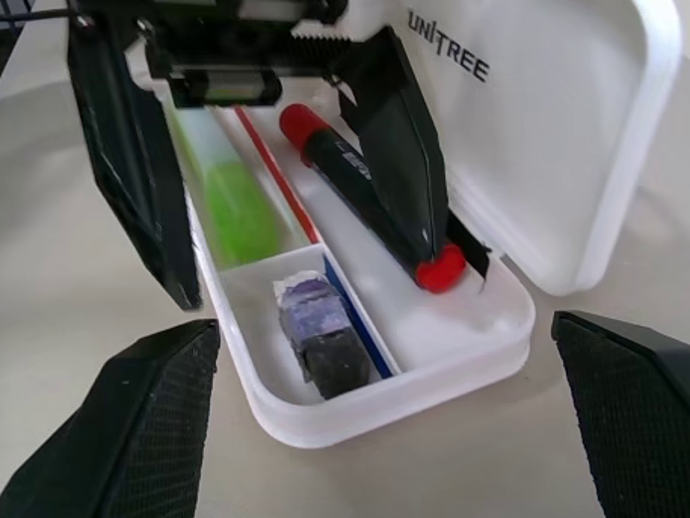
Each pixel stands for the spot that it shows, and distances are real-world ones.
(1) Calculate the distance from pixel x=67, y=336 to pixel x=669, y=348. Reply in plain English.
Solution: ~7.2 in
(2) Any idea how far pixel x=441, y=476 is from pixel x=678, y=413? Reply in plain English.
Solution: My estimate is 3.6 in.
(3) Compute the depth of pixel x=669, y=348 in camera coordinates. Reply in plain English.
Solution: That's 3.0 in.
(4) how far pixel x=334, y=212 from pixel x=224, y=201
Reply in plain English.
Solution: Approximately 1.8 in.
